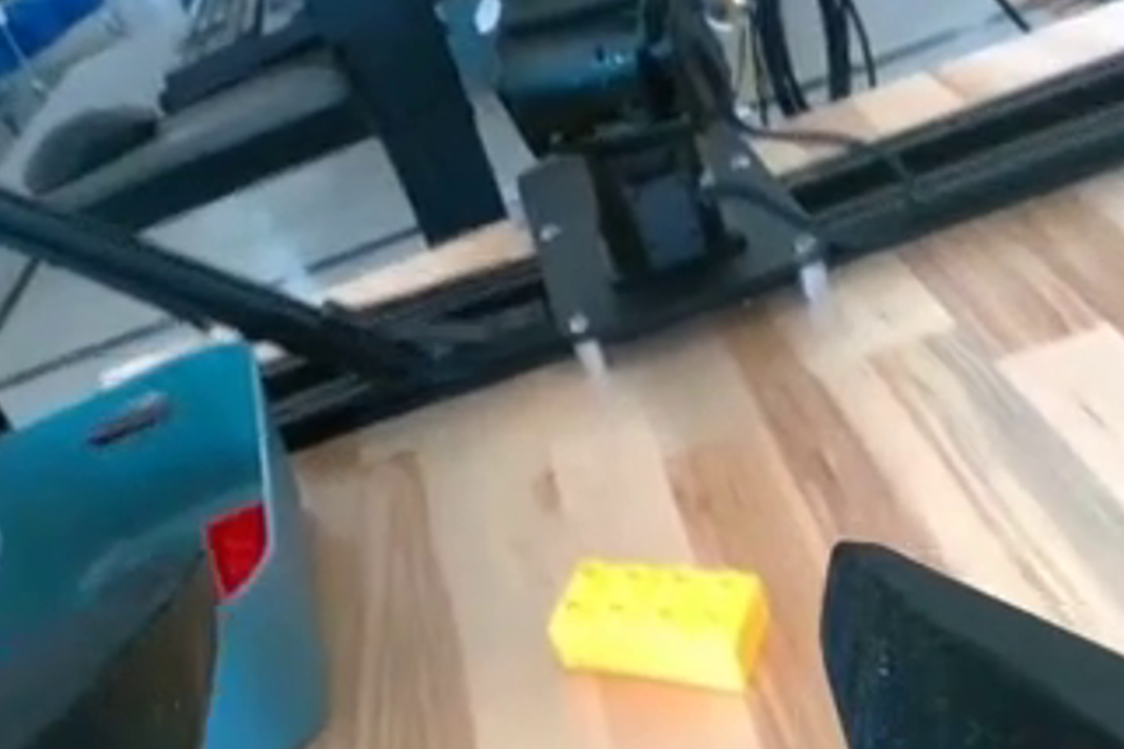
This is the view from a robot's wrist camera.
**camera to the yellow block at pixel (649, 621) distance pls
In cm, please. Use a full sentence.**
From where the picture was taken, the yellow block at pixel (649, 621) is about 36.2 centimeters away.

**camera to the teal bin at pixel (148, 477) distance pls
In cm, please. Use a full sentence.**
From where the picture was taken, the teal bin at pixel (148, 477) is about 53.8 centimeters away.

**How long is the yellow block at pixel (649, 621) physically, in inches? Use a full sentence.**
Based on the photo, the length of the yellow block at pixel (649, 621) is estimated at 2.6 inches.

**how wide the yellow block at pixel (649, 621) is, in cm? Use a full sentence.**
A grasp on the yellow block at pixel (649, 621) requires a jaw opening of about 3.5 centimeters.

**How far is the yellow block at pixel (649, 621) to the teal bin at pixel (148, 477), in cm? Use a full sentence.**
The real-world distance between the yellow block at pixel (649, 621) and the teal bin at pixel (148, 477) is approximately 27.0 centimeters.

